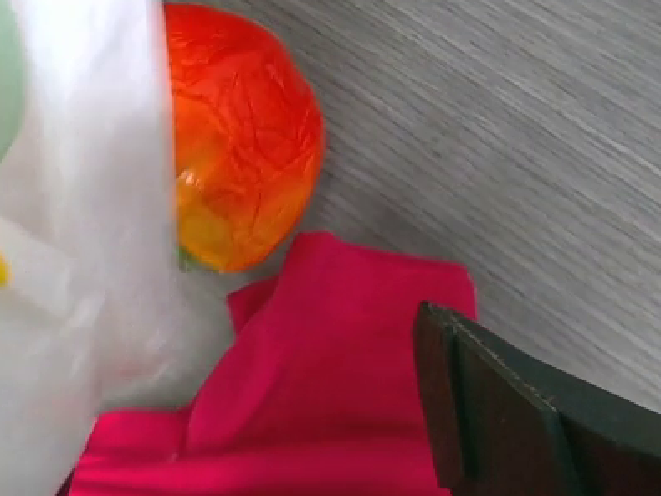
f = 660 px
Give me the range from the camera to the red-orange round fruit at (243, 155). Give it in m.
Around 0.157 metres.
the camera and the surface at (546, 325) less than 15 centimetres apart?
no
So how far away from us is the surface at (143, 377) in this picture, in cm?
About 20.7 centimetres from the camera.
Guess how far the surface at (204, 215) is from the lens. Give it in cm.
16.0 centimetres.
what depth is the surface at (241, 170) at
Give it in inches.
Around 6.2 inches.
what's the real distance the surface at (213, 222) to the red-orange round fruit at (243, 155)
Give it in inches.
Roughly 0.7 inches.
